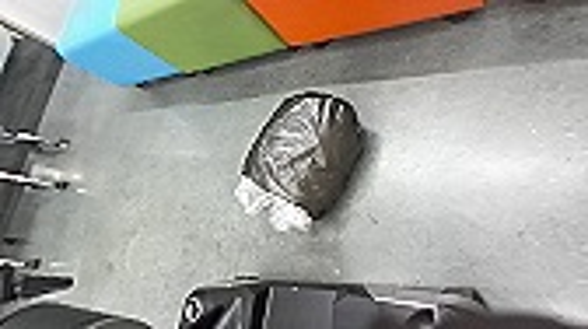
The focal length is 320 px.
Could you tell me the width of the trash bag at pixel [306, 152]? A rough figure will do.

27 cm

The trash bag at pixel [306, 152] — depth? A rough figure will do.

83 cm

